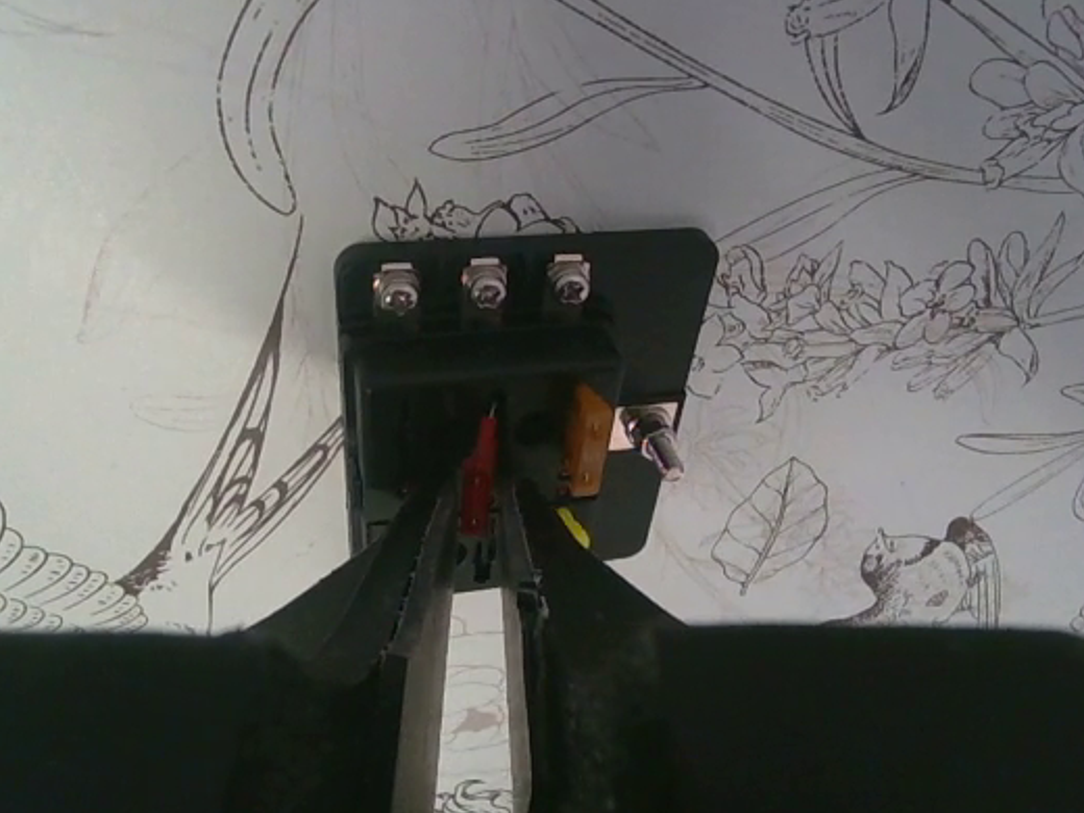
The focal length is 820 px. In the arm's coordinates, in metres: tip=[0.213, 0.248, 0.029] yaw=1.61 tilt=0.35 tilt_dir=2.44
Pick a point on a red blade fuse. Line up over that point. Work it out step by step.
Red blade fuse: at (478, 470)
Spot straight below the gripper: (457, 495)
Gap right in the image ≈ 0.003 m
Gap up in the image ≈ 0.008 m
Image right, in the arm's axes = (cos(yaw), sin(yaw)) = (cos(1.61), sin(1.61)) = (-0.039, 0.999)
Image up, in the arm's axes = (-sin(yaw), cos(yaw)) = (-0.999, -0.039)
Move = gap right × image right + gap up × image up = 0.003 × (-0.039, 0.999) + 0.008 × (-0.999, -0.039) = (-0.008, 0.003) m
Target = tip + move = (0.213, 0.248) + (-0.008, 0.003) = (0.205, 0.251) m
Length of the move = √((-0.008)² + 0.003²) = 0.009 m
Lined up before moving (within 0.02 m)? 0.009 < 0.02, so yes
